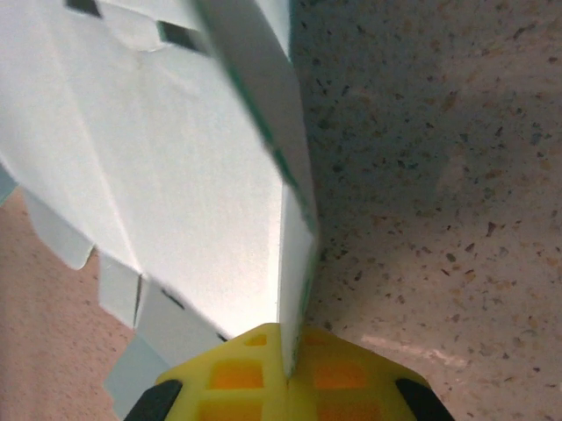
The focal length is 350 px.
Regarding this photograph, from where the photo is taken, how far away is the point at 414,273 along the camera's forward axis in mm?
125

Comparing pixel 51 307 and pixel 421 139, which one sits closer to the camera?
pixel 421 139

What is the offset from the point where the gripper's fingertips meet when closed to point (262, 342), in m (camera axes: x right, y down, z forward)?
(-0.006, -0.005, -0.013)

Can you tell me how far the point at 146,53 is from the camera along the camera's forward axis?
14.4cm

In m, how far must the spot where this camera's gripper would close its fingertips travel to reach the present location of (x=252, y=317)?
0.076

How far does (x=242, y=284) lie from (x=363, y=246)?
6.2 centimetres

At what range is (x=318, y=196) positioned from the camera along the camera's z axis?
0.138 metres

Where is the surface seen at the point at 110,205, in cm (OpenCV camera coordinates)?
(-10.2, -0.5, 20.3)

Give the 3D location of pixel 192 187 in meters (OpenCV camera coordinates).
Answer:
(-0.041, -0.012, 0.159)

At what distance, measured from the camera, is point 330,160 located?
0.434 ft

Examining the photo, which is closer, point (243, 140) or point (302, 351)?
point (302, 351)

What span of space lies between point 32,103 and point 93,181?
0.204ft

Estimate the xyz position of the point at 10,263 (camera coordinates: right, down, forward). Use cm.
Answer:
(-24.2, 4.4, 30.3)

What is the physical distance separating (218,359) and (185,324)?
0.447 feet

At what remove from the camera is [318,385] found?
62mm

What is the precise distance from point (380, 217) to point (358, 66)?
0.054 meters

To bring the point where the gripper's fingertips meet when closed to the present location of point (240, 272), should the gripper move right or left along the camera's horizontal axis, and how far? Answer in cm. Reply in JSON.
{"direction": "left", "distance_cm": 2.1}

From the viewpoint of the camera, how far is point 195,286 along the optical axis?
0.600ft

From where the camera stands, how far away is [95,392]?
27.1cm

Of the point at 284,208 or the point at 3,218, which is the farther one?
the point at 3,218

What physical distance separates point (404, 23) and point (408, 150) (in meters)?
0.041

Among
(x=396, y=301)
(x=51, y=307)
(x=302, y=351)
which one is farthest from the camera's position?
(x=51, y=307)

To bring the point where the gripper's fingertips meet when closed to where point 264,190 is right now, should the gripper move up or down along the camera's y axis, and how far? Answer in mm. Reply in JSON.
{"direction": "up", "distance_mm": 44}

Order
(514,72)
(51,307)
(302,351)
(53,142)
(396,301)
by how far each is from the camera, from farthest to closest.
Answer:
(51,307), (53,142), (396,301), (514,72), (302,351)

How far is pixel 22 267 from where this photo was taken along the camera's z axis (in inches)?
11.53

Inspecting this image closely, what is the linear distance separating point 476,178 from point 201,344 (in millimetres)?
160

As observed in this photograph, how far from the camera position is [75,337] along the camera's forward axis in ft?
0.881
